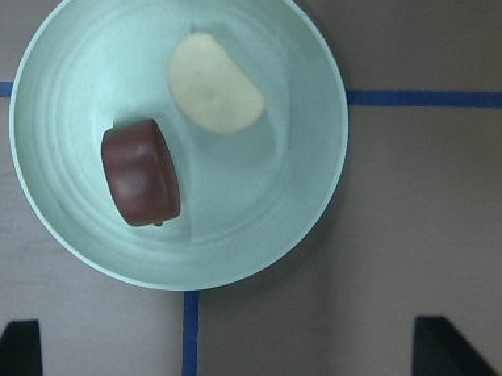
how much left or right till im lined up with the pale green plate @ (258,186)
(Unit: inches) right by 1.6
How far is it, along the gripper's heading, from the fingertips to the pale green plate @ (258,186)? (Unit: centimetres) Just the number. 22.5
